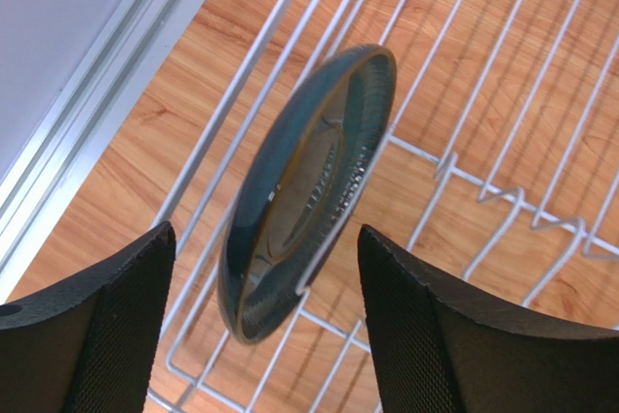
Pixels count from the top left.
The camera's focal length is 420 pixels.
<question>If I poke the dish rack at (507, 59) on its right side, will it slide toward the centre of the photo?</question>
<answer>yes</answer>
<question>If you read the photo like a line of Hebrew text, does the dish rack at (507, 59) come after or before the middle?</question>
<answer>before</answer>
